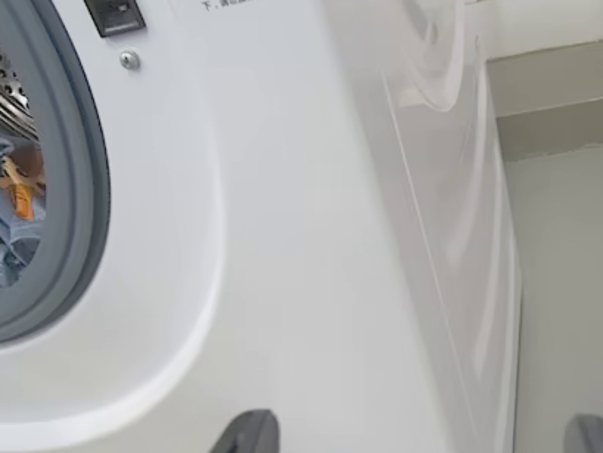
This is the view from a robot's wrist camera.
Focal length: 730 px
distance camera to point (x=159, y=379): 44.5 cm
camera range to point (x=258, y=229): 35.3 cm
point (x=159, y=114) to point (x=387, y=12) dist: 12.2 cm
